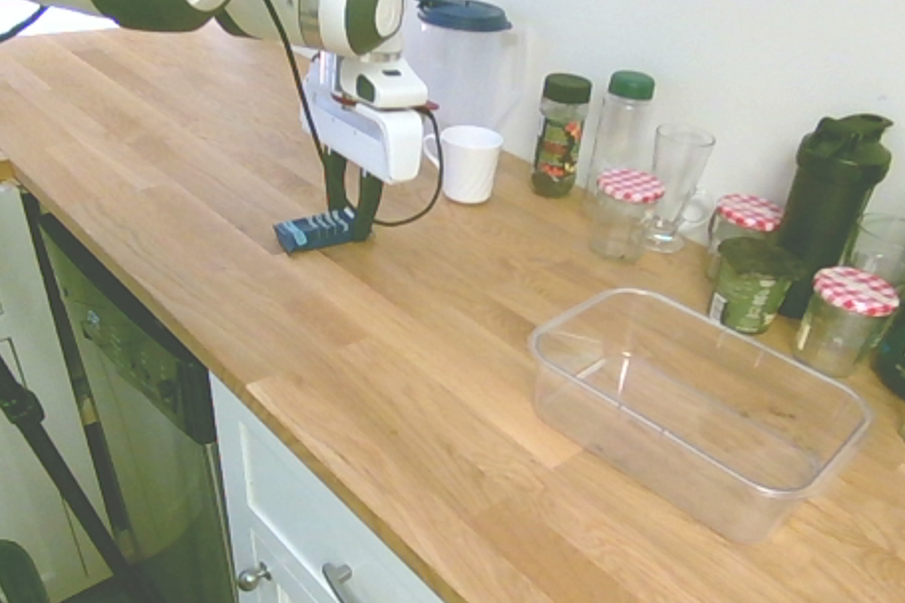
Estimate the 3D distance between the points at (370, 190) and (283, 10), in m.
0.222
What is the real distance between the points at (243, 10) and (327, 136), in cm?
20.1
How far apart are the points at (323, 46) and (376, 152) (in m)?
0.130
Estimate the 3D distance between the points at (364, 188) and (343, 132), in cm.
6.6
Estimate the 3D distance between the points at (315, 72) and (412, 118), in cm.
15.9
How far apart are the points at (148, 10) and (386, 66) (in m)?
0.493
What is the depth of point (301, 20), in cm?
71.3
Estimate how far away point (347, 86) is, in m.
0.818
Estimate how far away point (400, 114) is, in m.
0.816
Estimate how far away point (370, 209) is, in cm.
91.1
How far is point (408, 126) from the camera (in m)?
0.821
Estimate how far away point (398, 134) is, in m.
0.816
